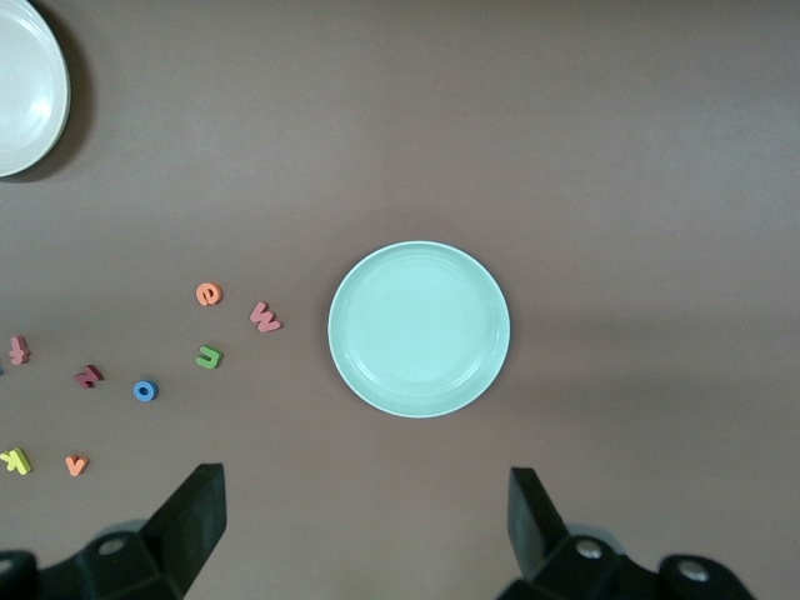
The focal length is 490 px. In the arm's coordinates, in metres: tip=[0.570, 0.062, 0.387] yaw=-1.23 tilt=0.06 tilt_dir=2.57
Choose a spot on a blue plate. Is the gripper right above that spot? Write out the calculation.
Blue plate: at (418, 321)
Going straight down, the gripper lands at: (405, 303)
Error right in the image ~ 0.014 m
Error up in the image ~ -0.021 m
Image right, in the arm's axes = (cos(yaw), sin(yaw)) = (cos(-1.23), sin(-1.23)) = (0.334, -0.942)
Image up, in the arm's axes = (-sin(yaw), cos(yaw)) = (0.942, 0.334)
Move = error right * image right + error up * image up = 0.014 * (0.334, -0.942) + (-0.021) * (0.942, 0.334) = (-0.015, -0.020) m
New position = tip + move = (0.570, 0.062) + (-0.015, -0.020) = (0.555, 0.042) m
Length of the move = sqrt((-0.015)**2 + (-0.020)**2) = 0.025 m
Lined up (within 0.02 m)? 0.025 >= 0.02, so no
